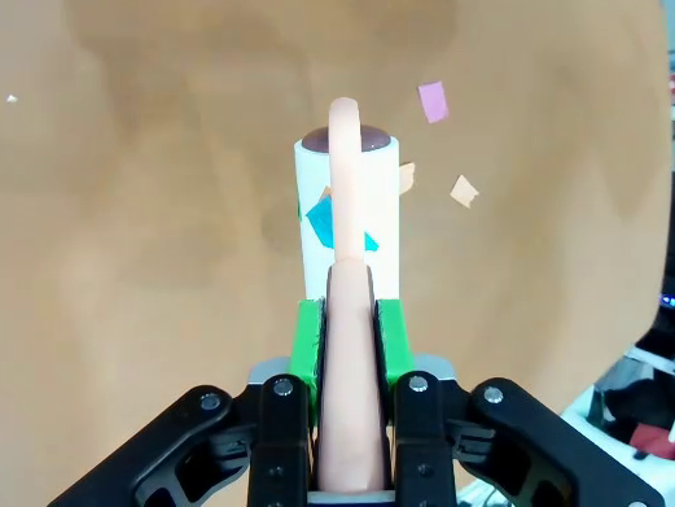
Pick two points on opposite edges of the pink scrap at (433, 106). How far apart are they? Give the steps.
Actual size ≈ 3.1 cm
Edge pixels: (429, 83), (437, 122)
Size in the image = √((437 - 429)² + (122 - 83)²) = 40 px
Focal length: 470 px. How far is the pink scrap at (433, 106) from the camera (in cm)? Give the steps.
Distance = focal length × actual size / size in the image = 470 × 3.1 / 40 = 36.4 cm
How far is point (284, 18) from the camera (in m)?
0.280
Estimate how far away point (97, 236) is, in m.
0.239
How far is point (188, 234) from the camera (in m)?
0.268
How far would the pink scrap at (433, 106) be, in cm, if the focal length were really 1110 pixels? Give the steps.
Distance = focal length × actual size / size in the image = 1110 × 3.1 / 40 = 86.0 cm
